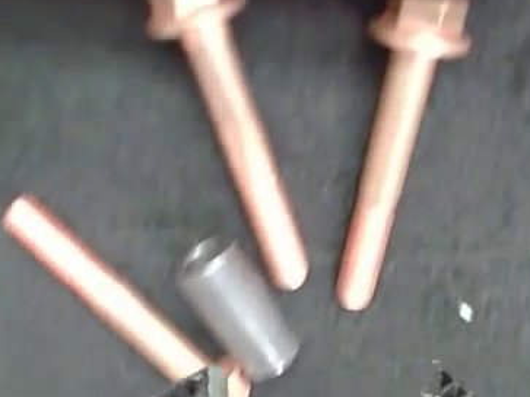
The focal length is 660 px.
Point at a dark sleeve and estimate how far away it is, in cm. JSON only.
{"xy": [238, 308], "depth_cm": 15.0}
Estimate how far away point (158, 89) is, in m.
0.13
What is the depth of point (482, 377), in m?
0.17
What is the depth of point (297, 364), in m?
0.16
